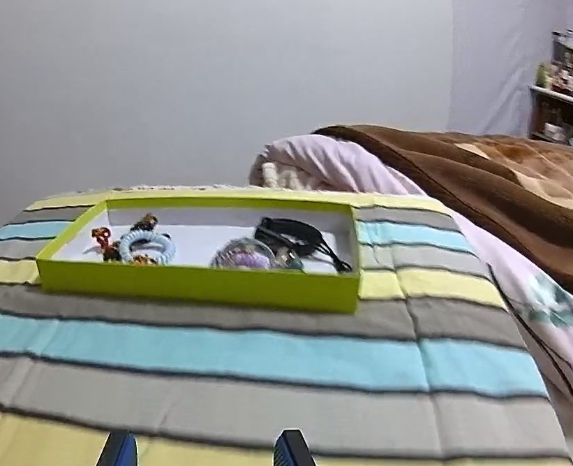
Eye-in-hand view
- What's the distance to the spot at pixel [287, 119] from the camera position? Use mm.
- 1560mm
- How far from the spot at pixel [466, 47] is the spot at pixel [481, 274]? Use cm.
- 180.5cm
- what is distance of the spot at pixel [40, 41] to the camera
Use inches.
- 43.2in
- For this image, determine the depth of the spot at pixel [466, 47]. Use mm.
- 1772mm
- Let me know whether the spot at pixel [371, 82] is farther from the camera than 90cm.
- Yes
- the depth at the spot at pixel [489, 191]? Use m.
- 0.685m
